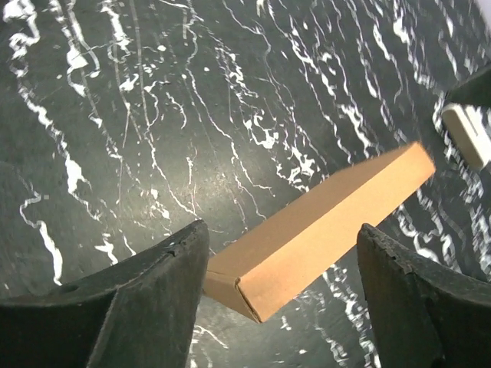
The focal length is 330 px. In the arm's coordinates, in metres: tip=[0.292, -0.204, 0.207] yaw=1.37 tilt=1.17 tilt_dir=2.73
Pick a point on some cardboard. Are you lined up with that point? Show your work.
Cardboard: at (271, 264)
Where the gripper would land if it went straight down: (196, 248)
Offset right in the picture ~ 0.022 m
Offset up in the picture ~ -0.015 m
Picture right, in the arm's axes = (cos(yaw), sin(yaw)) = (cos(1.37), sin(1.37)) = (0.199, 0.980)
Picture up, in the arm's axes = (-sin(yaw), cos(yaw)) = (-0.980, 0.199)
Move = offset right * picture right + offset up * picture up = 0.022 * (0.199, 0.980) + (-0.015) * (-0.980, 0.199) = (0.019, 0.019) m
Goal = tip + move = (0.292, -0.204) + (0.019, 0.019) = (0.311, -0.185) m
Distance to move = sqrt(0.019**2 + 0.019**2) = 0.027 m
Lined up (within 0.02 m)? 0.027 >= 0.02, so no
